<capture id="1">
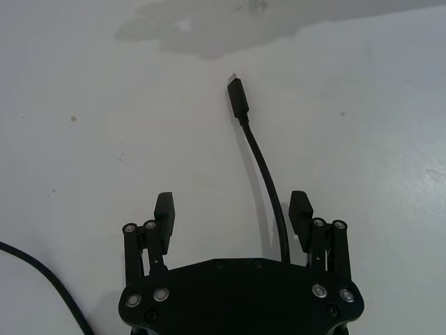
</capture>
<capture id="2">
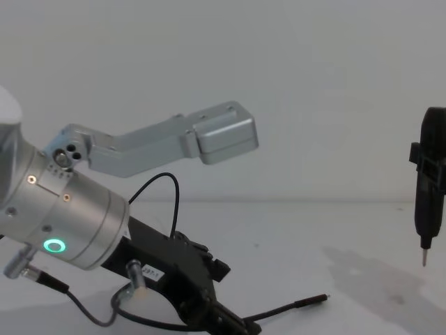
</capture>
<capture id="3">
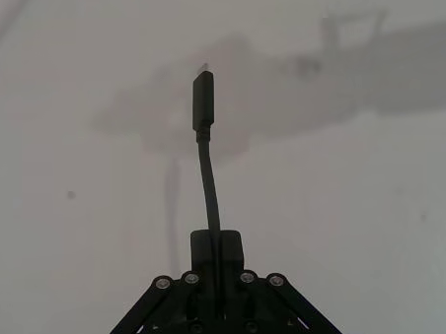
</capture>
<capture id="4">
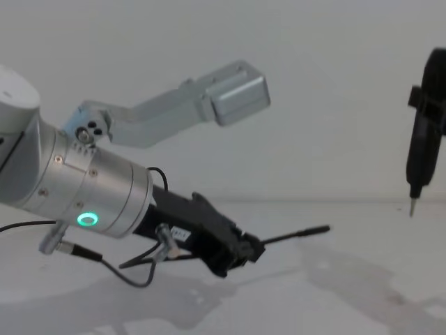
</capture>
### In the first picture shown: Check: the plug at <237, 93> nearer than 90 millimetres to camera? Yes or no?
no

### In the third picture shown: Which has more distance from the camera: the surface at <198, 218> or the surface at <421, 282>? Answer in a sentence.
In terms of distance to the camera, between the surface at <421, 282> and the surface at <198, 218> the larger belongs to the surface at <198, 218>.

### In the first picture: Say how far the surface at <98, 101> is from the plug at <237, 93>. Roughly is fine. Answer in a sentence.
Going straight from the surface at <98, 101> to the plug at <237, 93> covers 134 millimetres.

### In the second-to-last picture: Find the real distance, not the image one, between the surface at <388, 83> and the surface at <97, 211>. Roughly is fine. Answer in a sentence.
A straight line from the surface at <388, 83> to the surface at <97, 211> would be 213 millimetres long.

